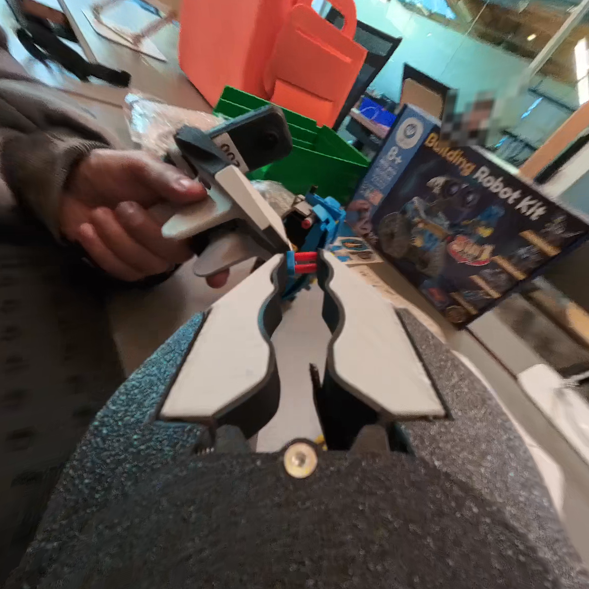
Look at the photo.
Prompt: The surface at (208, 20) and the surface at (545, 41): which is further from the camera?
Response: The farther one is the surface at (545, 41).

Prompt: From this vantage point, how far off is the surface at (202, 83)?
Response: I'd say 67.2 cm.

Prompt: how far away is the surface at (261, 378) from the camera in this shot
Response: 7.3 cm, roughly.

